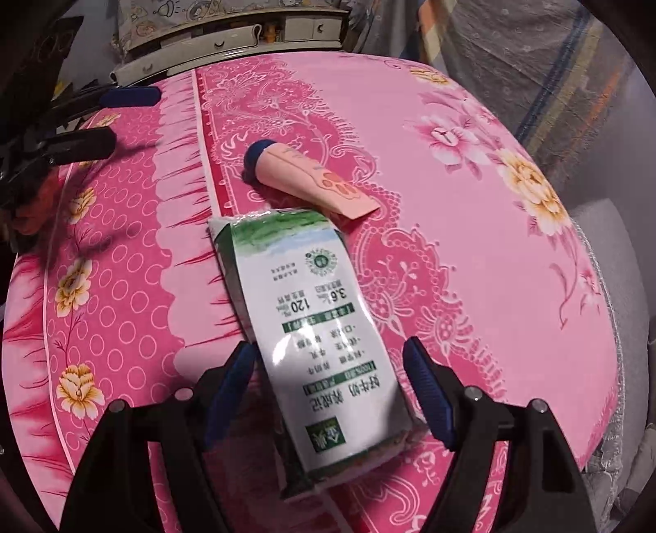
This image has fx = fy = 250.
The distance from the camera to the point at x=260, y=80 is 215 mm.
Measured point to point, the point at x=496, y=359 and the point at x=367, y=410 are 100 mm apart.
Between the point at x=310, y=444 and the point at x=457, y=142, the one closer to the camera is the point at x=310, y=444.
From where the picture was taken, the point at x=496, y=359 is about 130 mm away.
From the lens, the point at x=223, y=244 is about 117 mm away.
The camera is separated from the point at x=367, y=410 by 90 mm.
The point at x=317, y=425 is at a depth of 85 mm.
